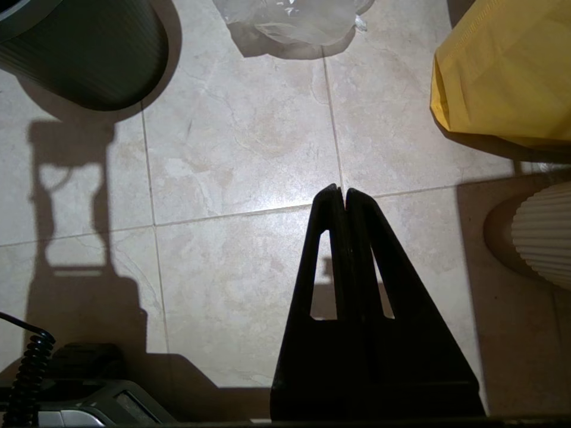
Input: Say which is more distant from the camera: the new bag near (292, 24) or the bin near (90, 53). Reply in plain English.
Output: Looks like the new bag.
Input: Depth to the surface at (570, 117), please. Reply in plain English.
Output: Depth: 15.6 inches.
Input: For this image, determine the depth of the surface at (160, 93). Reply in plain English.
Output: 25.5 inches, roughly.
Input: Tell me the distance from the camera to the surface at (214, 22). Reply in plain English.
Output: Its depth is about 25.6 inches.
